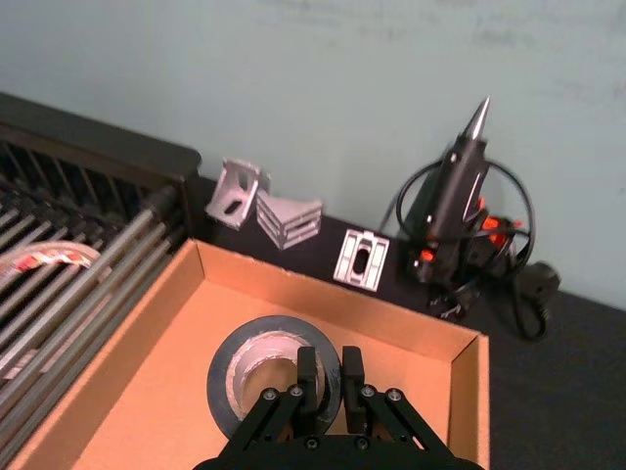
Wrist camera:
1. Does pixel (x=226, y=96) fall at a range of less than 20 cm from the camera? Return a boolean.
False
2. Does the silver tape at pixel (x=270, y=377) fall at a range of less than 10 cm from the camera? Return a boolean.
False
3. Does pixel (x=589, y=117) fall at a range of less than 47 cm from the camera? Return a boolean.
True
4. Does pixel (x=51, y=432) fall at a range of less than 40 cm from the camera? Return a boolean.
True
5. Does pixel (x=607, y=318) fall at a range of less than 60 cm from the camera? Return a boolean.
True
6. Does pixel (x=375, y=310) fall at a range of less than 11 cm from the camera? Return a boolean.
False
